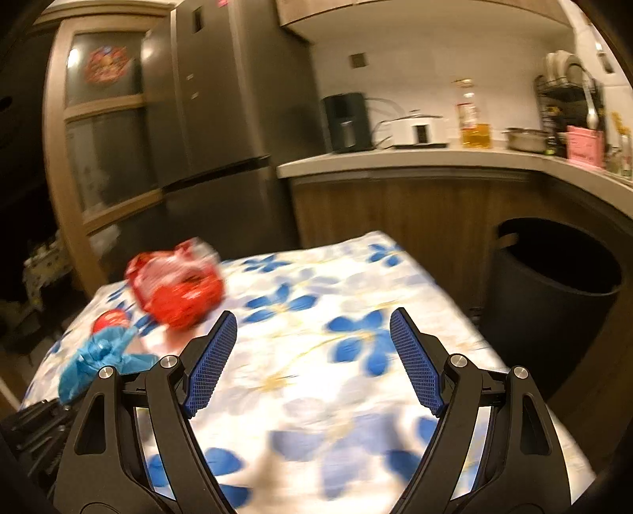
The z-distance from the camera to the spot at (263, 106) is 776 millimetres.
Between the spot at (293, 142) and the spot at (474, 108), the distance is 852 millimetres.
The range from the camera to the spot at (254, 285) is 373 millimetres.
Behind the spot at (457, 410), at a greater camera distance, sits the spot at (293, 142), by 940 millimetres.
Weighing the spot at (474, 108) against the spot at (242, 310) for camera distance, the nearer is the spot at (242, 310).
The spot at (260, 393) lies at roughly 188 millimetres from the camera.
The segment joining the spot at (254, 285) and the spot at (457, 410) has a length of 352 millimetres.
